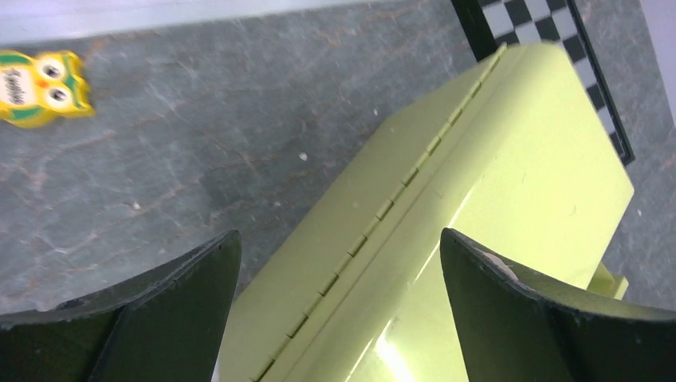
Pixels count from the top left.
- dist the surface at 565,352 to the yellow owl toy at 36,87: 14 in
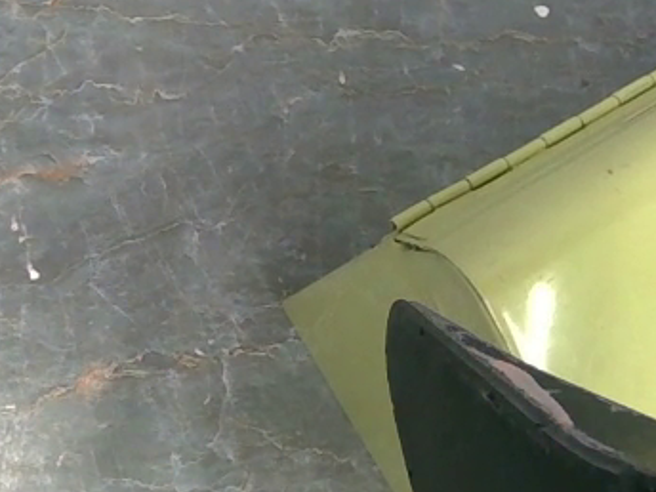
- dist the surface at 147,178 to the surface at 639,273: 9 in
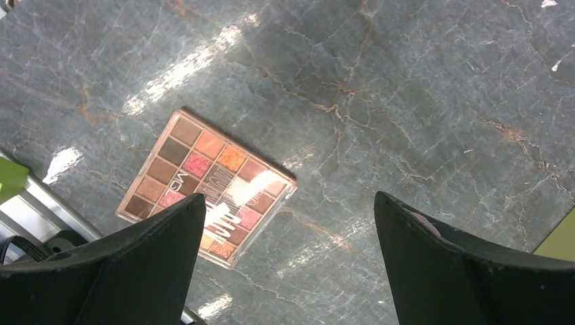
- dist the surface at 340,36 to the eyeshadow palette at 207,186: 6 in
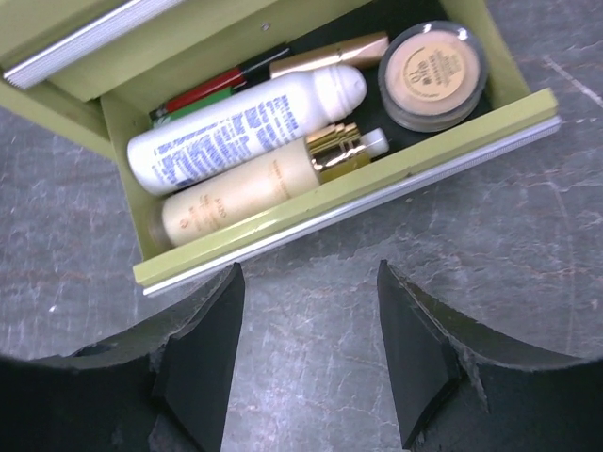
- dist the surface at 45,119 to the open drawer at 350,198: 7 in
